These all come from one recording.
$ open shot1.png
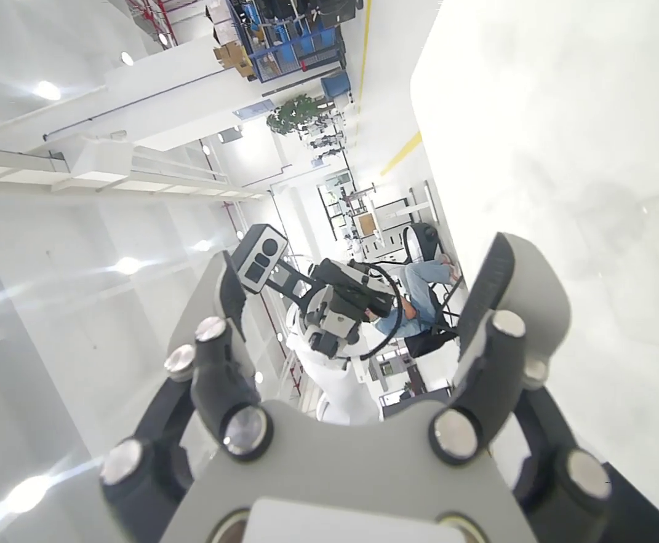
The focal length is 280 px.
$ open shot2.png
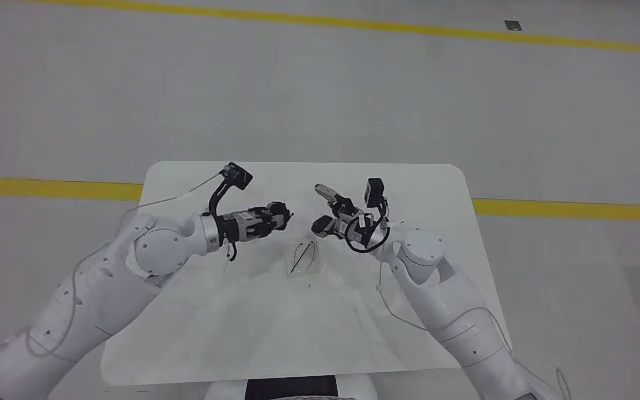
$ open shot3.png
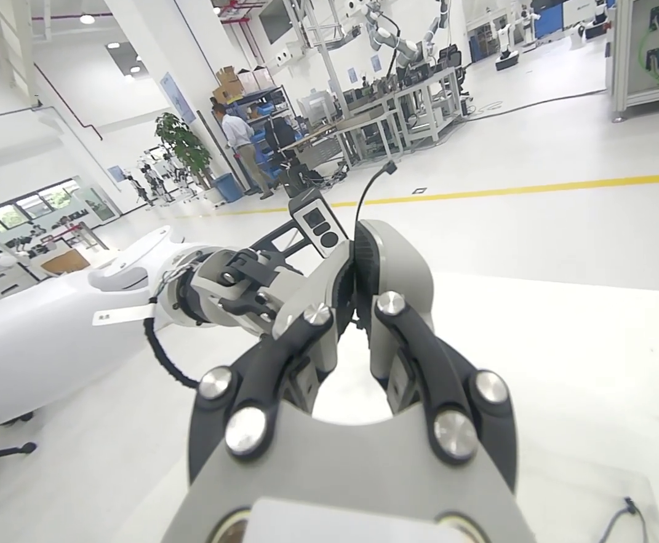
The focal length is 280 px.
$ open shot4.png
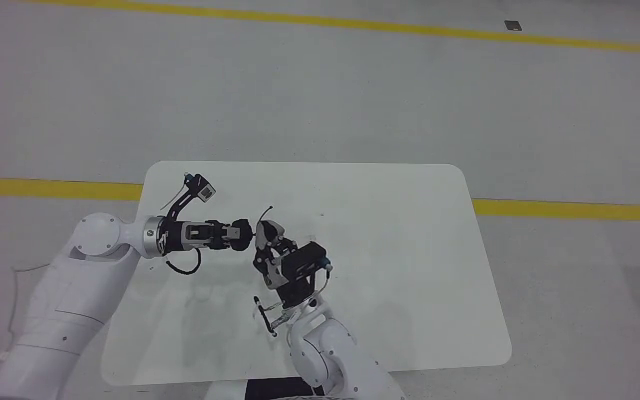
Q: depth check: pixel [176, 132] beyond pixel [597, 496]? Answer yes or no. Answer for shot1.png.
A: yes
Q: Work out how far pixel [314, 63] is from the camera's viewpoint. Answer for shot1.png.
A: 4.15m
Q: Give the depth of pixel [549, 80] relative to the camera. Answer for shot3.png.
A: 3.40m
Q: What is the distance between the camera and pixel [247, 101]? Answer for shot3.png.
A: 4.24m
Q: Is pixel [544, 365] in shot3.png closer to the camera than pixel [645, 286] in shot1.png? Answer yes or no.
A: no
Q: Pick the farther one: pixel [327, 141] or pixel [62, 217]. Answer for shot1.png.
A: pixel [327, 141]
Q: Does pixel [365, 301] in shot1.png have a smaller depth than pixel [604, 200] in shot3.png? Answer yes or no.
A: yes
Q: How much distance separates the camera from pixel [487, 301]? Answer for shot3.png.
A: 0.44m
